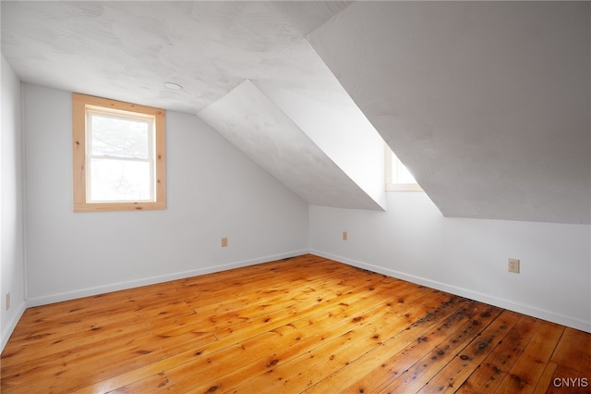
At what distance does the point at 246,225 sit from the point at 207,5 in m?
2.79

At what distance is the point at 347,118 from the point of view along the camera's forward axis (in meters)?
2.87

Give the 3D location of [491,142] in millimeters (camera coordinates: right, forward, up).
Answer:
(1223, 1693, 337)

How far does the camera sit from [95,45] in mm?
1748

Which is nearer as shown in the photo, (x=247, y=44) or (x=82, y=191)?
(x=247, y=44)

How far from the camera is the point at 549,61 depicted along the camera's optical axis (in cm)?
116

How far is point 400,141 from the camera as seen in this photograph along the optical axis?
2055 mm

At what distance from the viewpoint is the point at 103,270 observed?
2.76 meters

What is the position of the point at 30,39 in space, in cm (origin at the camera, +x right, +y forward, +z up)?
(-165, 169, 98)

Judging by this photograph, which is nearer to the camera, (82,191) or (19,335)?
(19,335)

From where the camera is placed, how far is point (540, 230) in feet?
7.20

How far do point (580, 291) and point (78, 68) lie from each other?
4.14 m

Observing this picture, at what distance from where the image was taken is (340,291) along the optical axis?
2.81 m

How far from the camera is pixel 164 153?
3.11 meters

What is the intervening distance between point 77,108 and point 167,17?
1.82m

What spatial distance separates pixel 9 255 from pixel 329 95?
276 centimetres

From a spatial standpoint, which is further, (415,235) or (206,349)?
(415,235)

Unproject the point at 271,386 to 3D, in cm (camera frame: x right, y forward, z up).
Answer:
(-13, 145, -101)

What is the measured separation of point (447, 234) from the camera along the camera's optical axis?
276 cm

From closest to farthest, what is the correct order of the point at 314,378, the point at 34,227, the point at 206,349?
the point at 314,378
the point at 206,349
the point at 34,227

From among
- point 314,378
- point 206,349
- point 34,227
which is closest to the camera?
point 314,378

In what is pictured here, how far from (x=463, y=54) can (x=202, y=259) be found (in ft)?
10.6

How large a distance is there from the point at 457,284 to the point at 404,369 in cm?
148
